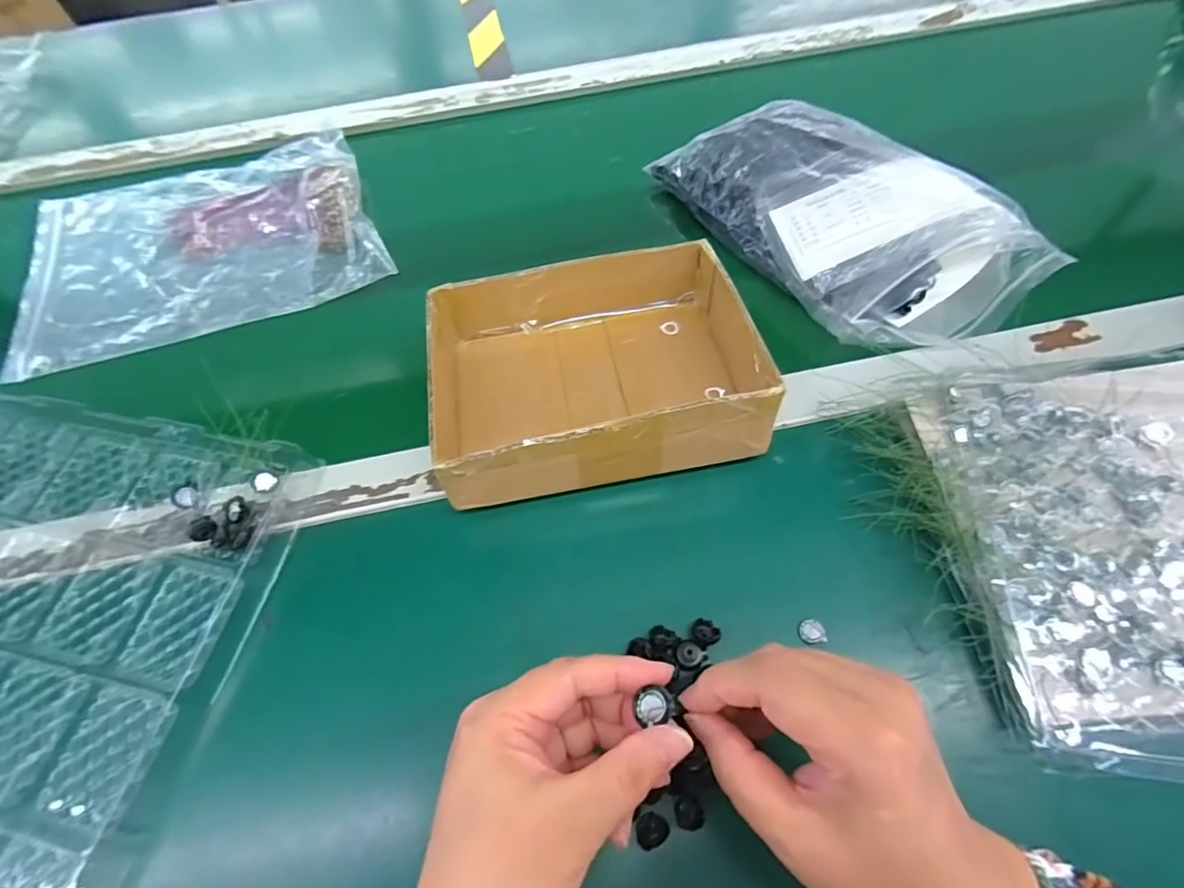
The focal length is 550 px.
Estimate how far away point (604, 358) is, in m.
0.336
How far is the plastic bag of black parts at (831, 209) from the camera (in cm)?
43.1
